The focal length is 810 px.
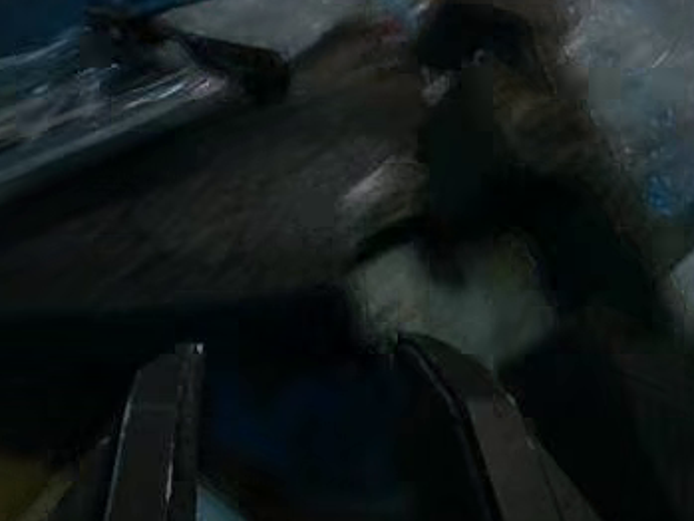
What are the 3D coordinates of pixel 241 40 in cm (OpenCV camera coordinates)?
(-3.6, -7.5, 27.3)

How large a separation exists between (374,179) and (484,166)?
0.082 feet

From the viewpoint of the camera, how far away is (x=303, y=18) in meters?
0.281

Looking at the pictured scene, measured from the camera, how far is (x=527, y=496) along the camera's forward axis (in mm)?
78

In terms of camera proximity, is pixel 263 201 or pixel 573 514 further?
pixel 263 201

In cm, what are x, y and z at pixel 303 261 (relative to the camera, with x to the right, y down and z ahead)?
(-0.9, 0.0, 16.3)

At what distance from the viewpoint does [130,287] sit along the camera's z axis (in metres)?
0.173

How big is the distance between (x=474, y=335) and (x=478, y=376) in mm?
47

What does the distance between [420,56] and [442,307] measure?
0.284 ft

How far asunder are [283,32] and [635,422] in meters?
0.211

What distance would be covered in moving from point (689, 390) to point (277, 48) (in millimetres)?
198

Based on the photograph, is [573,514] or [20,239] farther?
[20,239]

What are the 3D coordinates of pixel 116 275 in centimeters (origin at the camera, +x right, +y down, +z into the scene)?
(-5.2, 0.3, 17.9)

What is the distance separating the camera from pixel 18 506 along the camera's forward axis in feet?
0.632

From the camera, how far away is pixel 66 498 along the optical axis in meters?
0.080

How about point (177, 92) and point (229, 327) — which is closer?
point (229, 327)

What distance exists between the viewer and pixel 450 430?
86mm

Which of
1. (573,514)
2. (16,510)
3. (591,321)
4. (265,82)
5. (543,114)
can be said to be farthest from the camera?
(265,82)

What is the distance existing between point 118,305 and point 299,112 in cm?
8.9

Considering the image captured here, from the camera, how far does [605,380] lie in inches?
3.98

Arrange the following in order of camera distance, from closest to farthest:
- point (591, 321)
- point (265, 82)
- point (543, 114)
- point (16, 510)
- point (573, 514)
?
point (573, 514)
point (591, 321)
point (543, 114)
point (16, 510)
point (265, 82)

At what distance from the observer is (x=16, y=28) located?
304 mm

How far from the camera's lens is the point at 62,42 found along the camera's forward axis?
28.7 cm
